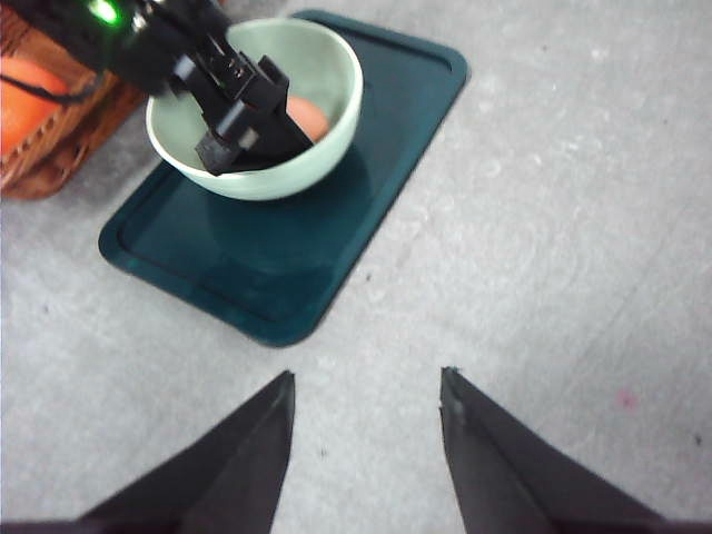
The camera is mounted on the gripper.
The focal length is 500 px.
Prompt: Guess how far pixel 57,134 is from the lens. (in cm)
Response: 30.7cm

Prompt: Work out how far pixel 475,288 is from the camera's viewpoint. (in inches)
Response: 12.1in

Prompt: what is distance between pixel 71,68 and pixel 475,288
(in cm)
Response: 36.8cm

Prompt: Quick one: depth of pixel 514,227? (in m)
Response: 0.324m

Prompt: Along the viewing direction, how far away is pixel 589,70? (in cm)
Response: 38.2cm

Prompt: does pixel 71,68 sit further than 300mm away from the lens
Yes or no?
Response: yes

